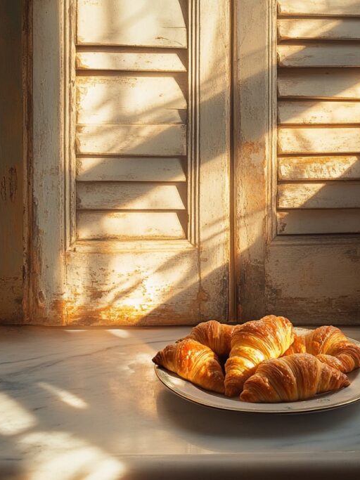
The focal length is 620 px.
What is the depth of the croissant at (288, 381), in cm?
88.6
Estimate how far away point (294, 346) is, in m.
1.02
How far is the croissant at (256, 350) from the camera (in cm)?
97.5
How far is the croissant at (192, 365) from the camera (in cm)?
95.7
